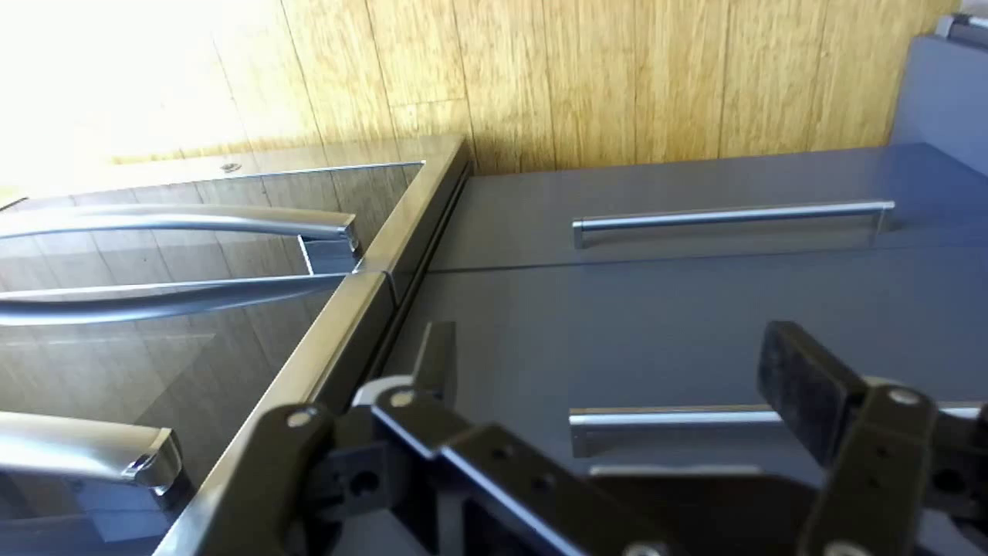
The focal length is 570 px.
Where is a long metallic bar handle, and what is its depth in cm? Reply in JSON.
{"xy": [77, 449], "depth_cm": 30.5}
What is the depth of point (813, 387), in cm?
13.4
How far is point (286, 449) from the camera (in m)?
0.099
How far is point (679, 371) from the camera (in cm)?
46.3
